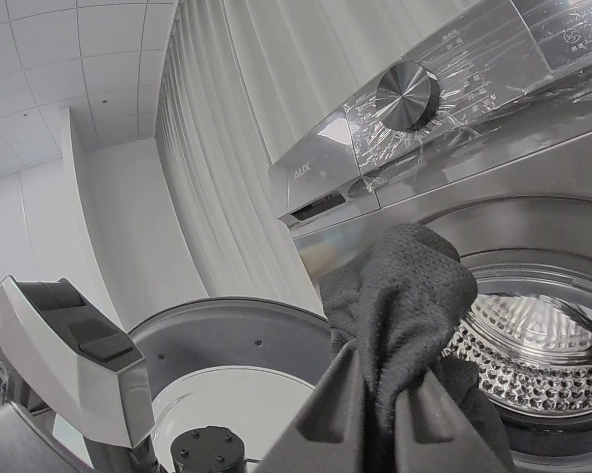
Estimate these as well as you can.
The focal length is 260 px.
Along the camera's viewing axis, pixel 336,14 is 26.5in out.
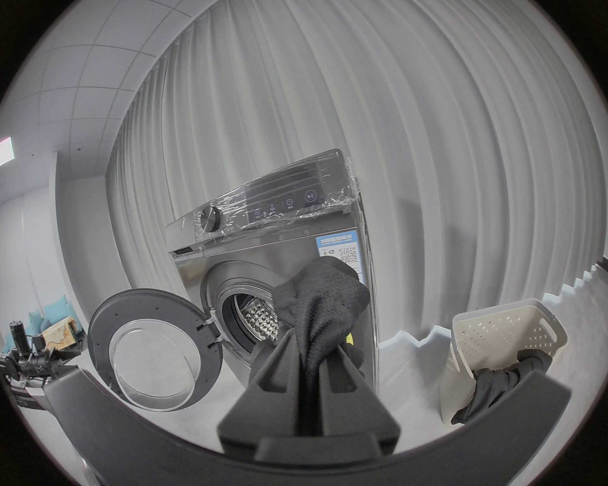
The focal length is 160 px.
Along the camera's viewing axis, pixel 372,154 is 23.3in out.
